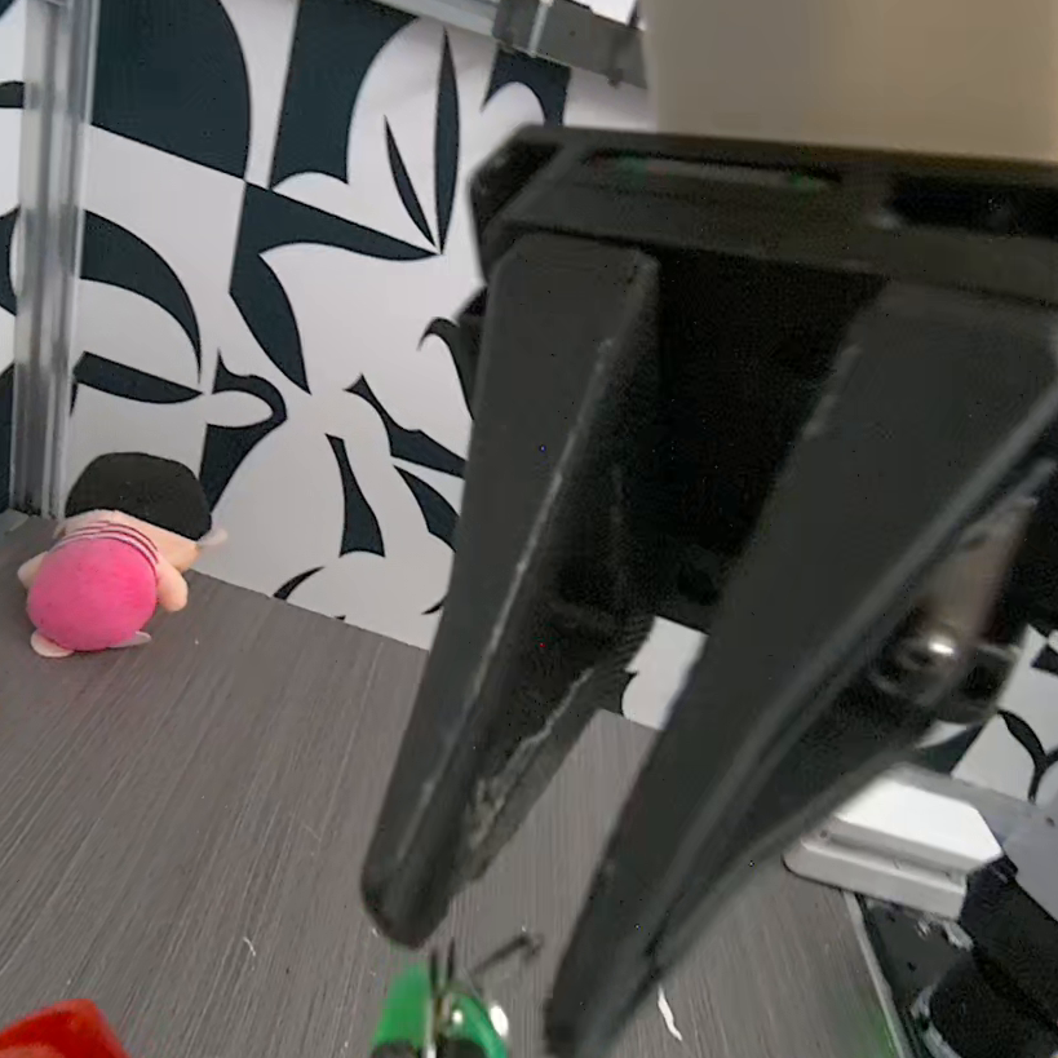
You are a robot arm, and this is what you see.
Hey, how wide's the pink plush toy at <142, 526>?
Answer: 4.1 in
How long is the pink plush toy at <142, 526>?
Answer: 6.8 in
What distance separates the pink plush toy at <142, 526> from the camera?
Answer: 26.1 in
